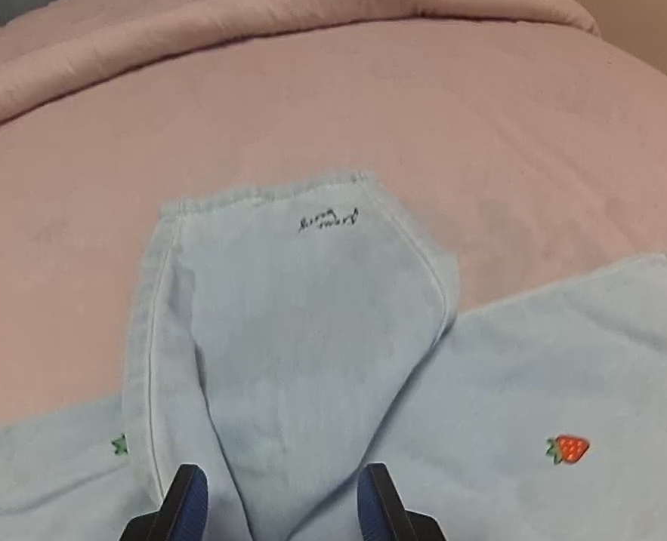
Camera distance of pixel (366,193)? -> ~26.9 cm
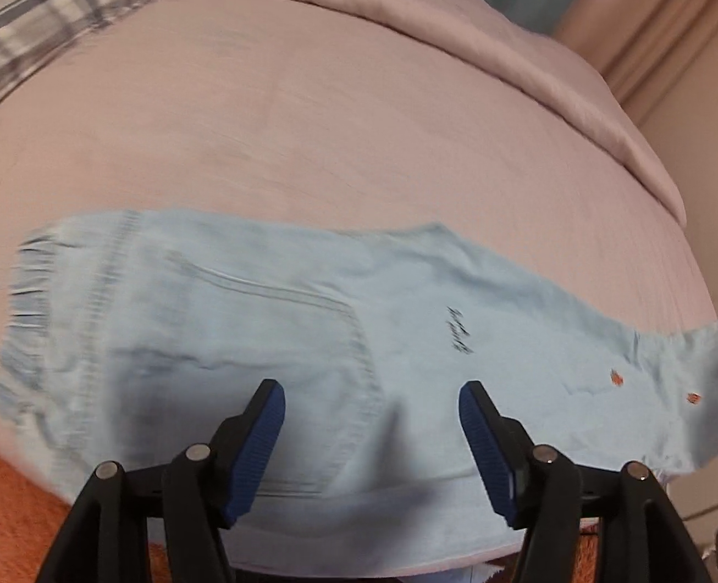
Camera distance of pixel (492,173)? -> ~30.7 cm
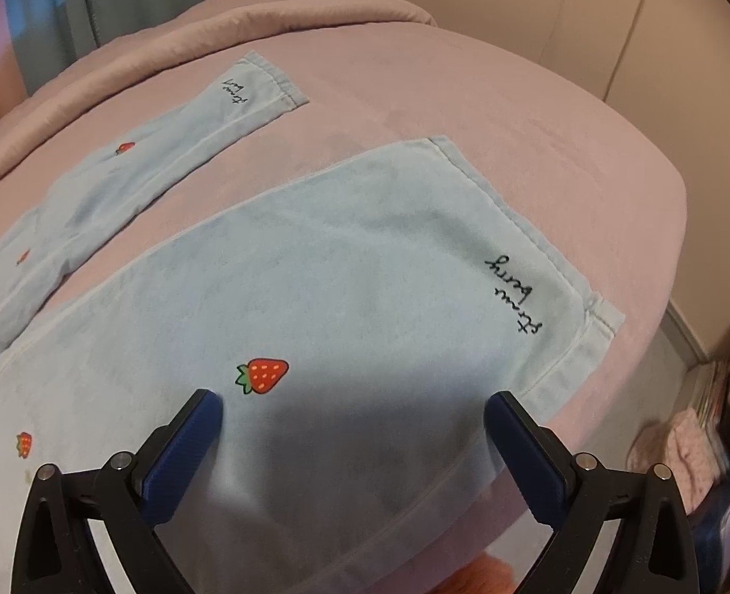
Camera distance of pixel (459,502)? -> ~8.2 cm
